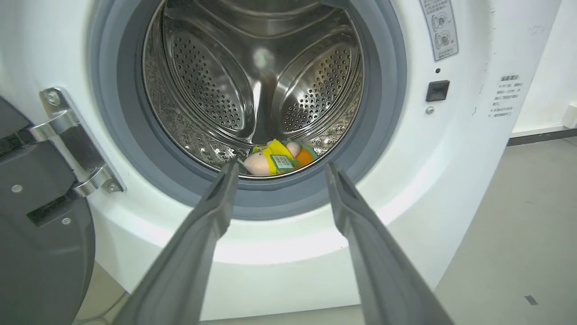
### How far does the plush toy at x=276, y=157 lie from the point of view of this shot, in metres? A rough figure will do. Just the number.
0.46

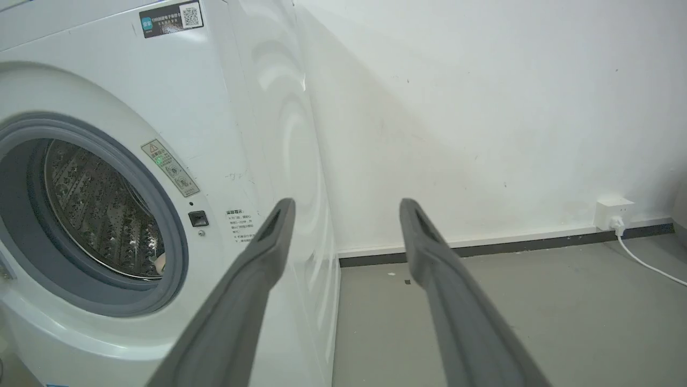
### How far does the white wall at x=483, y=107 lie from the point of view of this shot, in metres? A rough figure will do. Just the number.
0.75

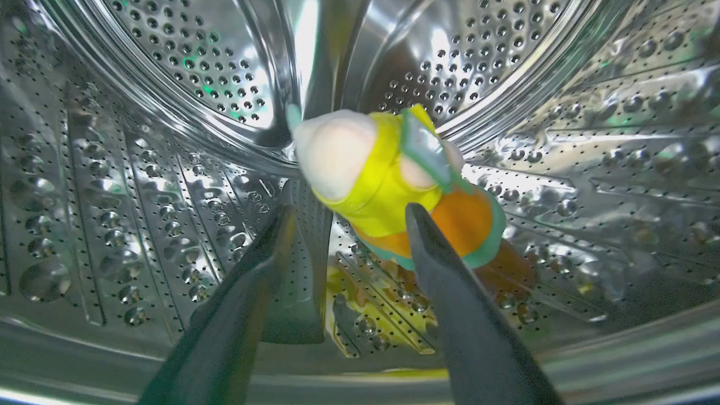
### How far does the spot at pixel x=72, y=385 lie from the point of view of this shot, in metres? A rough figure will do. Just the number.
0.10

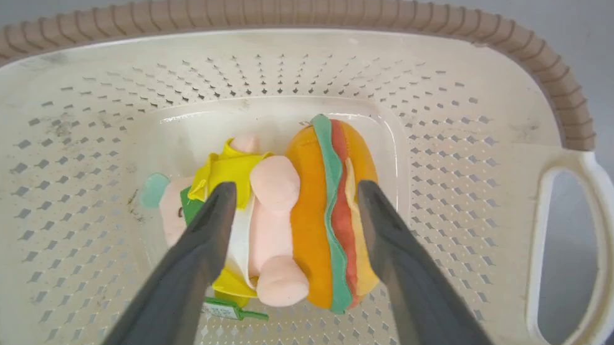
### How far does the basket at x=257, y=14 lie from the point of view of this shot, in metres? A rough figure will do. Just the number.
0.12

